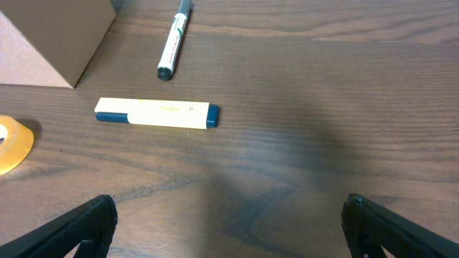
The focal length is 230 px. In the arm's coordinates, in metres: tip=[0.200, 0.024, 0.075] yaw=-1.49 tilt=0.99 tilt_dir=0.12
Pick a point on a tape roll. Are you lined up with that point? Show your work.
Tape roll: at (16, 135)
Spot straight below the gripper: (234, 239)
Error right in the image ≈ -0.195 m
Error up in the image ≈ 0.081 m
Image right, in the arm's axes = (cos(yaw), sin(yaw)) = (cos(-1.49), sin(-1.49)) = (0.081, -0.997)
Image up, in the arm's axes = (-sin(yaw), cos(yaw)) = (0.997, 0.081)
Move = error right × image right + error up × image up = -0.195 × (0.081, -0.997) + 0.081 × (0.997, 0.081) = (0.065, 0.201) m
Goal = tip + move = (0.200, 0.024) + (0.065, 0.201) = (0.265, 0.225) m
Length of the move = √(0.065² + 0.201²) = 0.211 m
Lined up (within 0.02 m)? 0.211 ≥ 0.02, so no
